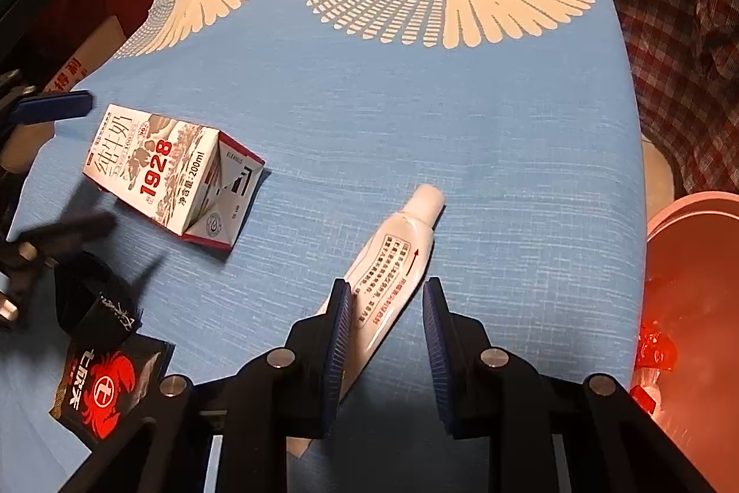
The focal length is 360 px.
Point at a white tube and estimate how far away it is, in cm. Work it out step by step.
Pixel: (387, 270)
Edge pixels: (349, 268), (405, 304)
Apparent span = √((405 − 349)² + (304 − 268)²) = 67 px
Physical span ≈ 2.6 cm
Depth = focal length × physical span ÷ apparent span = 360 × 2.6 ÷ 67 = 14.0 cm
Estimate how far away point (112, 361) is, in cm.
12.9
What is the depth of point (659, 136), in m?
0.476
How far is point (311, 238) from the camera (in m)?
0.155
